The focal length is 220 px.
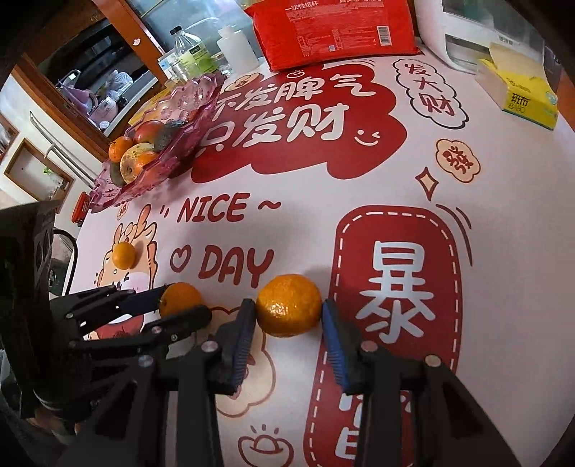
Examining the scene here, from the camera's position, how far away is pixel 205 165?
0.249 metres

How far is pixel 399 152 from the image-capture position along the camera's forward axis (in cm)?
16.8

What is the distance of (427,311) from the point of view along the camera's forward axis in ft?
0.385

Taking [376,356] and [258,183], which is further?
[258,183]

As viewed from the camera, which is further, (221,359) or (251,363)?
(251,363)

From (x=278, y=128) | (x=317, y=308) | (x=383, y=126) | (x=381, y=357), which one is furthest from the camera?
(x=278, y=128)

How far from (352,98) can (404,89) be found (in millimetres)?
79

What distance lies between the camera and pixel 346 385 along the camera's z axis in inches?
2.52

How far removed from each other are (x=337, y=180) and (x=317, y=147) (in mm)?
49

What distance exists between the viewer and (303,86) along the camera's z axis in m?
0.263

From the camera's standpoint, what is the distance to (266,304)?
0.369 feet

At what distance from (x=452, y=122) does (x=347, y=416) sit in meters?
0.290

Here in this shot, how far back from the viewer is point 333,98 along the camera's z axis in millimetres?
227

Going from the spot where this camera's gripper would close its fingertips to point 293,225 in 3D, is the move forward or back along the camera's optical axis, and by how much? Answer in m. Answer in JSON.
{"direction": "forward", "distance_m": 0.044}

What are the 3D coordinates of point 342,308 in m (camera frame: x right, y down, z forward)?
(0.036, 0.040, 0.138)

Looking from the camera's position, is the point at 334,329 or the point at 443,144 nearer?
the point at 334,329

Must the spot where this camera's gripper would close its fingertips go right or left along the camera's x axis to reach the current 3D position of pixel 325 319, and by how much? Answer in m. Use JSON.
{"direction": "right", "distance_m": 0.018}

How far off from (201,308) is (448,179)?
0.730 feet

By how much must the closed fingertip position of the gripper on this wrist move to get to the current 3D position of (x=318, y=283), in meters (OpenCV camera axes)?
(0.020, -0.012, 0.020)

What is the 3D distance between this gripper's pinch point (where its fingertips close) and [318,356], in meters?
0.039

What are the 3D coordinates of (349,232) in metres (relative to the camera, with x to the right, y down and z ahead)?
(0.045, -0.011, 0.156)

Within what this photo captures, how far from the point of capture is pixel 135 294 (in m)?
0.145

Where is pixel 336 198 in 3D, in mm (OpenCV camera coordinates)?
(39, -39, 170)

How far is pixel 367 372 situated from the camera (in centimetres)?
6.6

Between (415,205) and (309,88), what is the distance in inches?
9.14

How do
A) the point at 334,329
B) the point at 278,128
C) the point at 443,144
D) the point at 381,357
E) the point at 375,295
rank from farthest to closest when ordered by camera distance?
the point at 278,128
the point at 443,144
the point at 375,295
the point at 334,329
the point at 381,357

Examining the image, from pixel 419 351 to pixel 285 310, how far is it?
0.091 metres
